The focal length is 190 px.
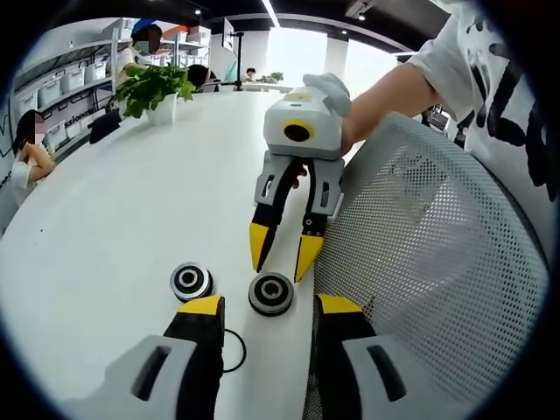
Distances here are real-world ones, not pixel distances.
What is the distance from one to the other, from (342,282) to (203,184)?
0.874ft

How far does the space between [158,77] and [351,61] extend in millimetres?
5036

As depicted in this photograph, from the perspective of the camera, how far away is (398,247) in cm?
15.1

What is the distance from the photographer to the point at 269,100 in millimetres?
1050

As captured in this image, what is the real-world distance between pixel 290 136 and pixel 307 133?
0.017 meters

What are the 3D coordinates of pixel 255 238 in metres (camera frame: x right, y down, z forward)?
(-0.022, 0.026, 0.185)

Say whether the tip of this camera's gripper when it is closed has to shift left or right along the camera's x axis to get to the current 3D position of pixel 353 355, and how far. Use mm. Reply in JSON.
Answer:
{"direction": "right", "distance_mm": 25}

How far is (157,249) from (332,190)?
0.719 ft

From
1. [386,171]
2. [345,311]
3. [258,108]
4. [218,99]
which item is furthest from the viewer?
[218,99]

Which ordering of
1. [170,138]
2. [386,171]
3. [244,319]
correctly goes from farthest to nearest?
1. [170,138]
2. [386,171]
3. [244,319]

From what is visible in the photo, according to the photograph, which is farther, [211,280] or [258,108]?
[258,108]

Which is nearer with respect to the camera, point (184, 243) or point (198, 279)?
point (198, 279)

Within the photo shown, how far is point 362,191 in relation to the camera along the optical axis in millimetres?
221

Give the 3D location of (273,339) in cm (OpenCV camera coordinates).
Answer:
(-0.4, 11.6, 14.1)

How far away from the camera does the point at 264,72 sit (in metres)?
3.567

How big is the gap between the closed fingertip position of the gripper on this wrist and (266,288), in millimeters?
51

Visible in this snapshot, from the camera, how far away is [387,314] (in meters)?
0.130

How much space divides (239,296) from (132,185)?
0.316 meters

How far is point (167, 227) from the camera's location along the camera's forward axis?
0.745 feet

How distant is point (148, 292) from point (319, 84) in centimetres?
27.4

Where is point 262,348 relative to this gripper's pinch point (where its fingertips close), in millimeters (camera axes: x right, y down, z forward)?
(-16, 64, 19)

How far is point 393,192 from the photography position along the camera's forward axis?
17.7cm

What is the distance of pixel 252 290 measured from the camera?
0.162 m

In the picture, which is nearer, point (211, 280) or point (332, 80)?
point (332, 80)

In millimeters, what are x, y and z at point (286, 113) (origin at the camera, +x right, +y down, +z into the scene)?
(8, -82, 137)

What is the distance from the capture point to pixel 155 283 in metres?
0.165

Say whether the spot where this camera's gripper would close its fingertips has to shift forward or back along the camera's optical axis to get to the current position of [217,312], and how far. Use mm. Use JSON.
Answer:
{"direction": "back", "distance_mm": 29}
